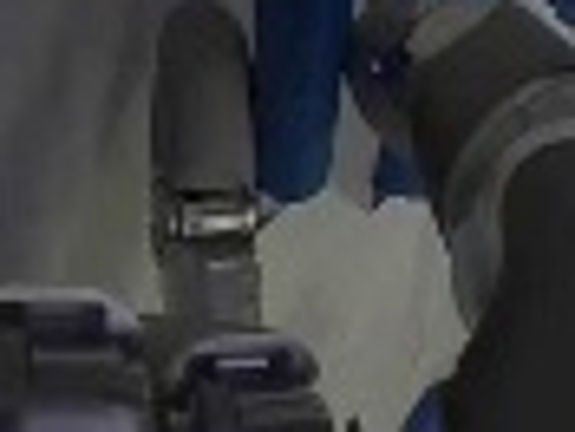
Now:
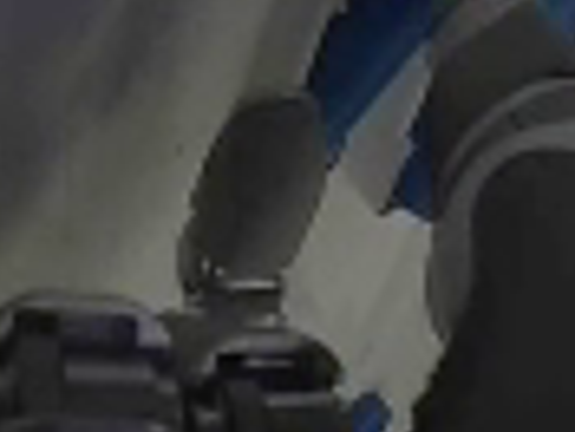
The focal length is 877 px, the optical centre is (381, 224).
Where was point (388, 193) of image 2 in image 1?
[370, 186]
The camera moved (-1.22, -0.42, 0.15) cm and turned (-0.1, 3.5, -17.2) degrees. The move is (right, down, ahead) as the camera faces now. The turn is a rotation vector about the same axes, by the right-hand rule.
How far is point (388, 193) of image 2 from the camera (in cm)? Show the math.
Same point in image 1: (370, 186)
Lens distortion: too large to triangulate
Estimated depth ~ 19.6 cm
